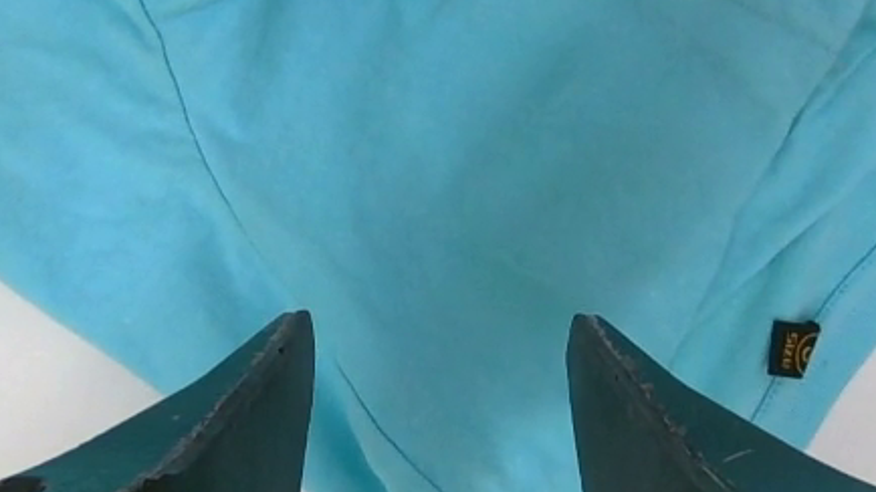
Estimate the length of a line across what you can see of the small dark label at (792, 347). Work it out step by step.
Actual size ≈ 1.6 cm
Endpoints: (789, 377), (795, 323)
Apparent size = √((795 - 789)² + (377 - 323)²) = 54 px
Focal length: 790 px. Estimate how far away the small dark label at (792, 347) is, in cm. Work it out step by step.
Depth = focal length · actual size / apparent size = 790 · 1.6 / 54 = 23.4 cm
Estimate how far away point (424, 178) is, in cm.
21.9
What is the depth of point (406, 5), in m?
0.20
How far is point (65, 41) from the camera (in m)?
0.20
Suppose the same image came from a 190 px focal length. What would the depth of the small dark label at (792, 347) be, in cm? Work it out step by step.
Depth = focal length · actual size / apparent size = 190 · 1.6 / 54 = 5.6 cm
